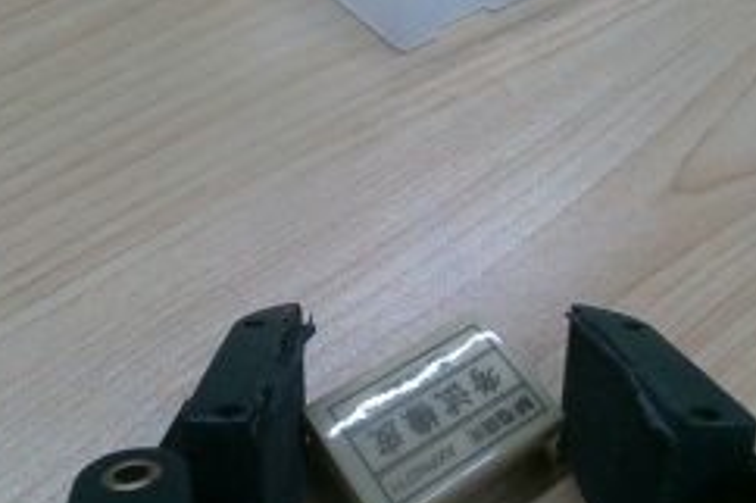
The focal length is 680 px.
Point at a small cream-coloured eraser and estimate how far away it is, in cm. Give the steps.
Location: (420, 426)
Edge pixels: (341, 481), (523, 366)
Apparent span = √((523 − 341)² + (481 − 366)²) = 215 px
Actual span ≈ 2.9 cm
Depth = focal length × actual span / apparent span = 680 × 2.9 / 215 = 9.2 cm
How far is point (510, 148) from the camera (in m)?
0.147
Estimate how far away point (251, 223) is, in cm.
13.5
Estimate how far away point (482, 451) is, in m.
0.098
